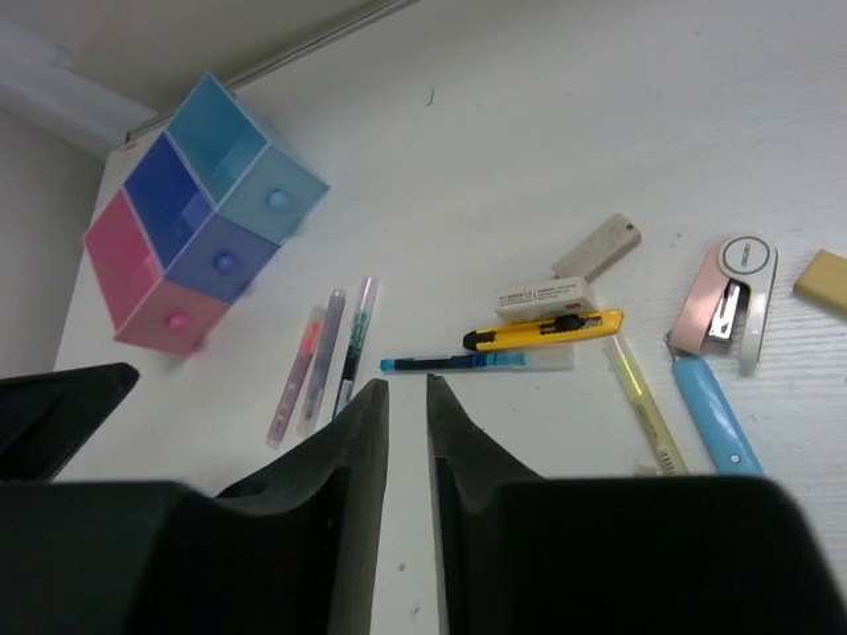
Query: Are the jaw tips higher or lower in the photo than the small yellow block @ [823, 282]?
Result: Lower.
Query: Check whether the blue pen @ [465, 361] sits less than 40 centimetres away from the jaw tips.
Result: Yes.
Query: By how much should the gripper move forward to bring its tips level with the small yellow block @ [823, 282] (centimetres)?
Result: About 9.7 centimetres.
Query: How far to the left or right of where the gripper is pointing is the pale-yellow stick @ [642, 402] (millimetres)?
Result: Right 125 millimetres.
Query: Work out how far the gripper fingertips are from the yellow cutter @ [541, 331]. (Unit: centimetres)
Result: About 19.3 centimetres.
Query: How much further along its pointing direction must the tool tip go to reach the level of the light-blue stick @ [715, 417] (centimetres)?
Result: About 5.2 centimetres.
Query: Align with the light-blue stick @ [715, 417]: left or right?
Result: Right.
